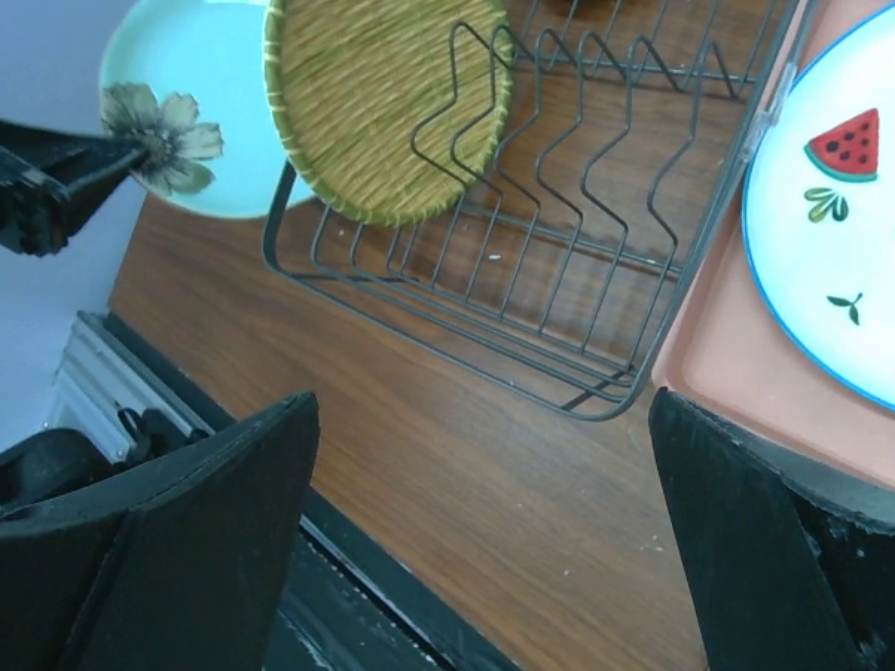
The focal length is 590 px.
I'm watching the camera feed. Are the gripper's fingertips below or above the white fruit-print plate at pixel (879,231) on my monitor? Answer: In the picture, the gripper's fingertips are below the white fruit-print plate at pixel (879,231).
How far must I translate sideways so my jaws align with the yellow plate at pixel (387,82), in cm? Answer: Maybe 5.8 centimeters to the left.
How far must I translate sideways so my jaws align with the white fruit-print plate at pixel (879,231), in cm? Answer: Maybe 18.5 centimeters to the right.
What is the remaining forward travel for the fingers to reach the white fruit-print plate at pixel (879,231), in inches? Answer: About 5.0 inches along the axis.
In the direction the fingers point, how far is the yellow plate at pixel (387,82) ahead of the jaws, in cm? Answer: 25.0 centimeters along the approach axis.
